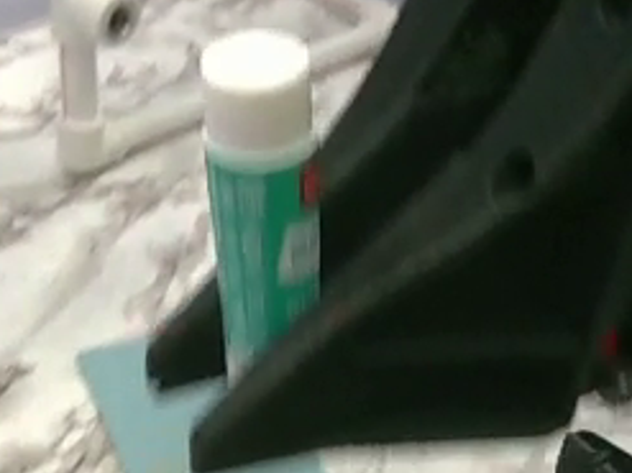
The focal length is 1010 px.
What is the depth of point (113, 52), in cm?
88.2
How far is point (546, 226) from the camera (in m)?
0.18
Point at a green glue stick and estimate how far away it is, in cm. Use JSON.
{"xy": [257, 70], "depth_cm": 15.8}
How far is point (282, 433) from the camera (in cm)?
19.2
